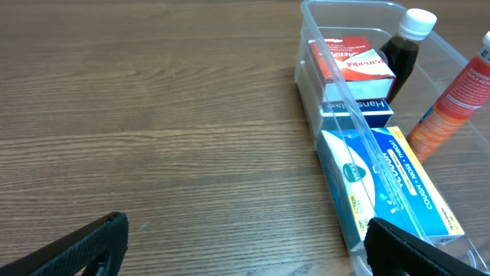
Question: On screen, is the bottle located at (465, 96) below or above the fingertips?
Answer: above

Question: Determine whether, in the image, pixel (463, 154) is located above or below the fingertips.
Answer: above

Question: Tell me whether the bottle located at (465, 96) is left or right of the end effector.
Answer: right

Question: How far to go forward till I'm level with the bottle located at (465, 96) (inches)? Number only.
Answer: 5

